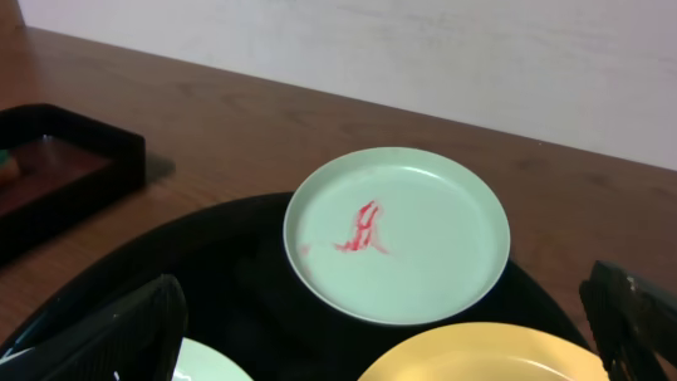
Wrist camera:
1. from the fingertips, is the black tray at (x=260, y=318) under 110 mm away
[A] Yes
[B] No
B
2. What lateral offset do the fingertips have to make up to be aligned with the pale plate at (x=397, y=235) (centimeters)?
Right: 1.9 cm
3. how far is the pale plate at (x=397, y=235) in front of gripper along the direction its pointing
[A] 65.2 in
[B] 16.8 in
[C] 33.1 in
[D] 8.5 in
D
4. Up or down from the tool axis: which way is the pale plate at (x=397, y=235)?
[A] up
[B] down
B
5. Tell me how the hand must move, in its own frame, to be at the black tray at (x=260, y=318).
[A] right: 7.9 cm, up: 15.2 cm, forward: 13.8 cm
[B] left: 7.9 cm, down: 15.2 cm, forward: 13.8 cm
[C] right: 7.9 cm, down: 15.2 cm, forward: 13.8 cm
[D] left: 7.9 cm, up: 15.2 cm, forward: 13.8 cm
B
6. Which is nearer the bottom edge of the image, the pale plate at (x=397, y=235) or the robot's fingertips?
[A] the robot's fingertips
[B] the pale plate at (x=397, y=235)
A
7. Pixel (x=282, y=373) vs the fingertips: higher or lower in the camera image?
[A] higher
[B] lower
B
